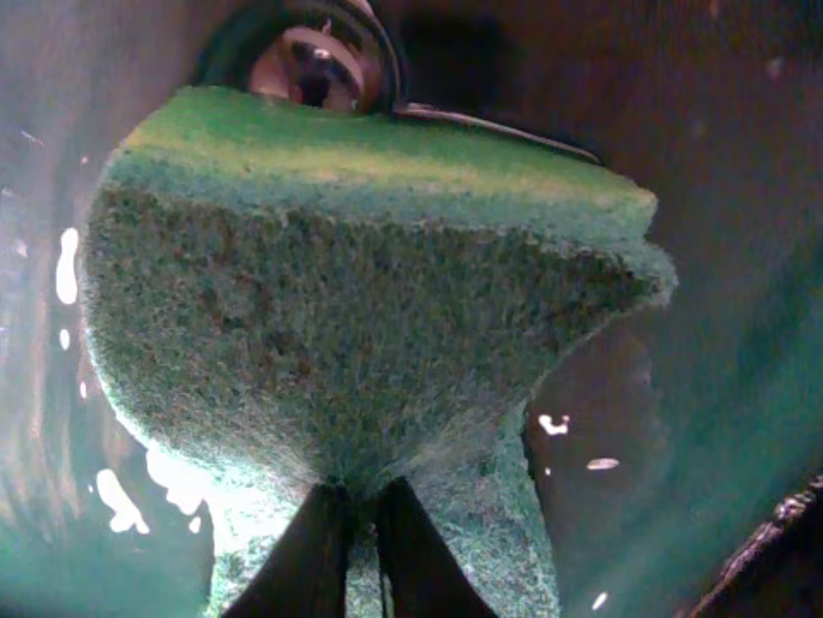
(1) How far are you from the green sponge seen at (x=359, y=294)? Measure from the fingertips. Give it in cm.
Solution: 4.2
